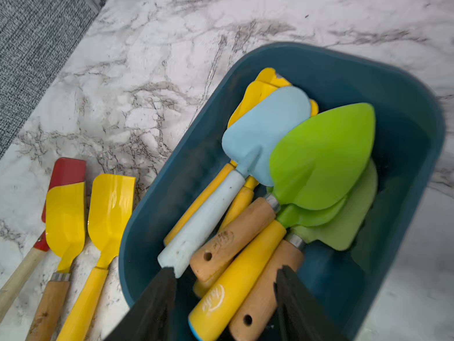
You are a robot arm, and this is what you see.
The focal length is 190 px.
Say how far the tool tip is from the yellow shovel near (113, 187). [inches] A rough figure will do.
Answer: 8 inches.
